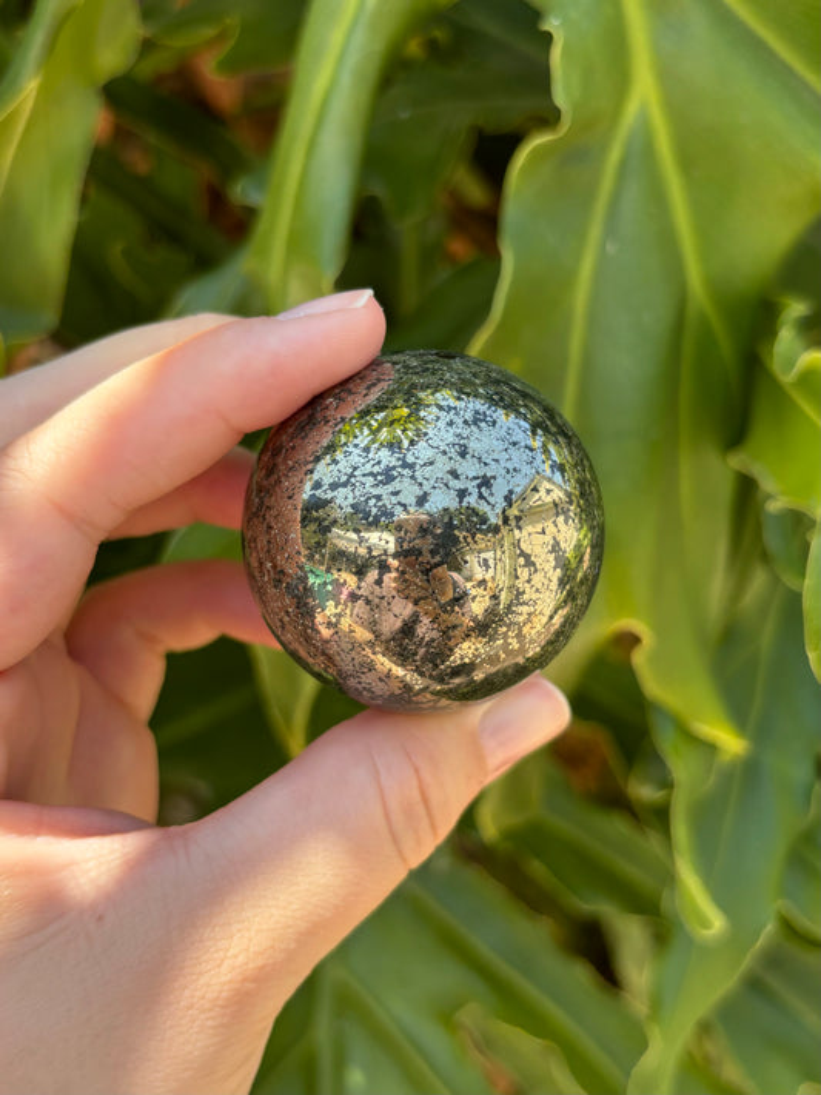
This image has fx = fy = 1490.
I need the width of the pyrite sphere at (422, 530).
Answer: 5.3 centimetres
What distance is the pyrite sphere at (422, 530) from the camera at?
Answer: 21.5 centimetres
